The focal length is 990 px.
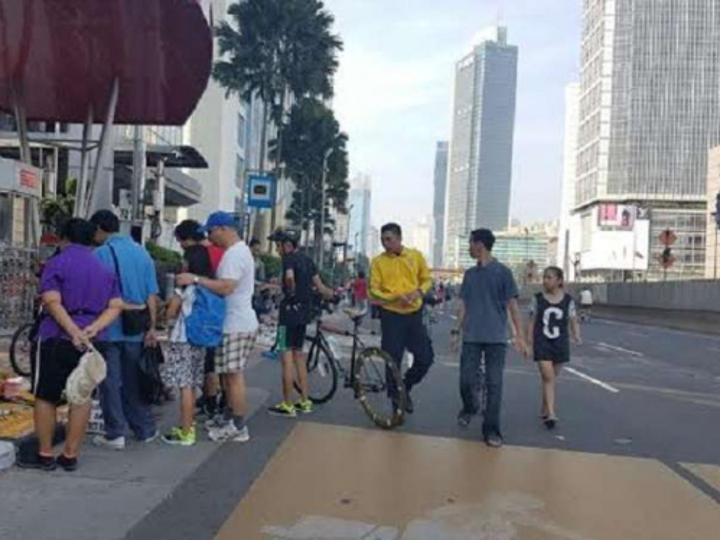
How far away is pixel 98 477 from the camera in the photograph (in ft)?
22.3

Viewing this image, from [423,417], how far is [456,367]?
6.47 m

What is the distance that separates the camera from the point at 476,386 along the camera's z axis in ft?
31.9

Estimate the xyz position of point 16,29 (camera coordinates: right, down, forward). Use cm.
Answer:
(-533, -373, 1517)

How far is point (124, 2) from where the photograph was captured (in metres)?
13.7

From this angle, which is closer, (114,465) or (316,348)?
(114,465)

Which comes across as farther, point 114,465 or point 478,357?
point 478,357

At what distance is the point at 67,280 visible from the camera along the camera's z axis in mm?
6910

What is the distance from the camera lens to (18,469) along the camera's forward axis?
689 centimetres

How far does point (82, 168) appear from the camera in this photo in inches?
784

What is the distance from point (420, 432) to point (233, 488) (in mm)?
3102

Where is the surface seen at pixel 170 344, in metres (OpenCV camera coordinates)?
(-1.53, 0.60, 7.99)

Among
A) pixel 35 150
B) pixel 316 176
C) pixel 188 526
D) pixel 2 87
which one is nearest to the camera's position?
pixel 188 526

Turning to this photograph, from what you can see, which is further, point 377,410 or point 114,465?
point 377,410

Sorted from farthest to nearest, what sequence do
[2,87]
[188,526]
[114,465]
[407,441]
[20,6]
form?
[2,87]
[20,6]
[407,441]
[114,465]
[188,526]

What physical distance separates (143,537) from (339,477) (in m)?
2.04

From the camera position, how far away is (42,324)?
694cm

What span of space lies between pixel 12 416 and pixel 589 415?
6335 mm

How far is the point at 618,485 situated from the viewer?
24.3 ft

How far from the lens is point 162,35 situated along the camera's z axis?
48.5 feet

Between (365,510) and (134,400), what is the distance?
2.63 m

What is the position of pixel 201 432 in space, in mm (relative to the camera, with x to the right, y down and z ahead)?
(-1393, 1425, 8649)

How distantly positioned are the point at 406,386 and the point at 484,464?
1.99 m
